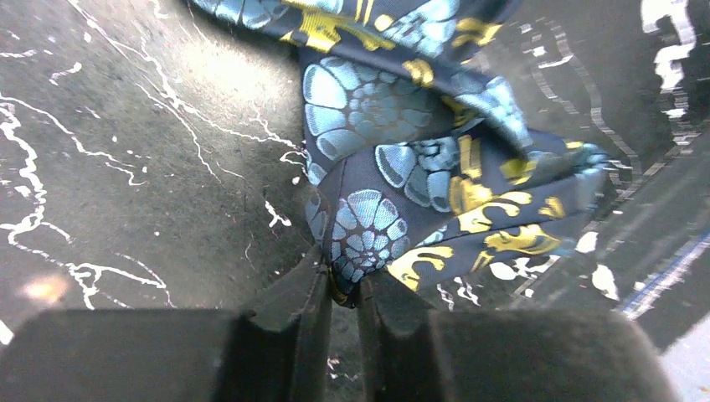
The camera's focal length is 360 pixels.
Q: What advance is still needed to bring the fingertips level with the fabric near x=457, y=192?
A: Roughly 0.021 m.
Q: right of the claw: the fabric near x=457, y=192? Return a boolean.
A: true
